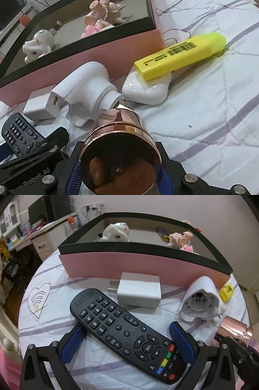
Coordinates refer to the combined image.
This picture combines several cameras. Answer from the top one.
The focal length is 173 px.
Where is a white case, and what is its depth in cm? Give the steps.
Location: (146, 90)
Endpoints: (123, 84), (168, 90)
Apparent size = √((168 - 123)² + (90 - 84)²) = 45 px
Actual size ≈ 4.1 cm
Distance = focal length · actual size / apparent size = 173 · 4.1 / 45 = 15.8 cm
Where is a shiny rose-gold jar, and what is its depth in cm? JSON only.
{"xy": [120, 154], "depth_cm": 8.7}
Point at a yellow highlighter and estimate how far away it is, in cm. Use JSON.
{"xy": [180, 55], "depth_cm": 14.1}
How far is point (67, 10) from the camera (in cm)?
34.3
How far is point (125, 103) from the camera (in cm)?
16.1
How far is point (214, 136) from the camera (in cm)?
11.3
